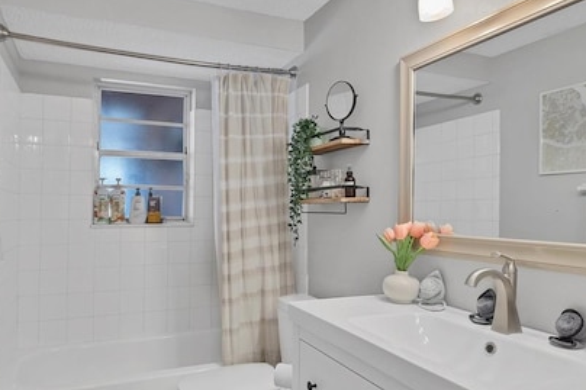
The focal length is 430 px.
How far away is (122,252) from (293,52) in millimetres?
1699

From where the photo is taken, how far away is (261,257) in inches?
101

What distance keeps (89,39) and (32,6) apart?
0.37 meters

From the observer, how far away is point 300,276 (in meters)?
2.59

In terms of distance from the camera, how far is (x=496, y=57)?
1458 millimetres

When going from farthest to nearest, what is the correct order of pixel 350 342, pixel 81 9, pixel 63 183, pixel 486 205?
pixel 63 183 → pixel 81 9 → pixel 486 205 → pixel 350 342

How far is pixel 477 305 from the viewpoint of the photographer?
1.34 metres

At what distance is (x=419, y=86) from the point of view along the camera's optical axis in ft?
5.77

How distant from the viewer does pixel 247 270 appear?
252cm

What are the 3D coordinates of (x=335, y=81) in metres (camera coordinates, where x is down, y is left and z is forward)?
(-0.58, -0.22, 2.33)

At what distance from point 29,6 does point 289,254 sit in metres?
1.86

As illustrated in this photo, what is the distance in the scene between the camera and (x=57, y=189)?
2.68 m

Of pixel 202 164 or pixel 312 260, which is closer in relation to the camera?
pixel 312 260

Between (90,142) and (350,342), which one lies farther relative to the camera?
(90,142)

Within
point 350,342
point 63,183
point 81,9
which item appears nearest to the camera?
point 350,342

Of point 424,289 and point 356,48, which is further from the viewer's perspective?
point 356,48

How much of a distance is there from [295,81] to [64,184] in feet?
5.34

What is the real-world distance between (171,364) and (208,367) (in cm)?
73

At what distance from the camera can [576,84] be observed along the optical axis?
1225mm

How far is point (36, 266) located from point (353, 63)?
88.2 inches

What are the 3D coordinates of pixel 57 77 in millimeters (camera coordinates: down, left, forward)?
(-746, 1520, 2740)

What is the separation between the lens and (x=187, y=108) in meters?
3.17

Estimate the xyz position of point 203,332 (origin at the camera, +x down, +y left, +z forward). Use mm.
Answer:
(994, 645, 2953)
